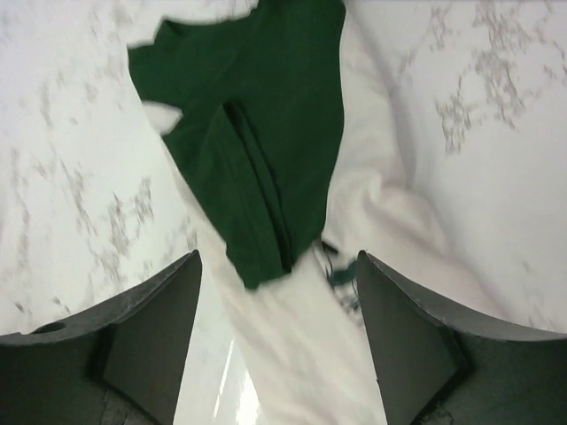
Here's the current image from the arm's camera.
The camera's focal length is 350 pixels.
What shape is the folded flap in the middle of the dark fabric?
A long, narrow strip

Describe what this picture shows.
Crumpled dark green and cream fabric lies on a pale cloth with a leafy or floral print, with two black gripper fingers reaching in from the bottom.

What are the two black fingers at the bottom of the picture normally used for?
They are used for gripping and picking up objects.

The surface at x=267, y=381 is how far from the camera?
The distance between the lens and the surface at x=267, y=381 is 321 mm.

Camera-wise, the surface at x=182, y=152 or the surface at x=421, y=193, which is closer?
Depth-wise, of the surface at x=182, y=152 and the surface at x=421, y=193, the nearer is the surface at x=421, y=193.

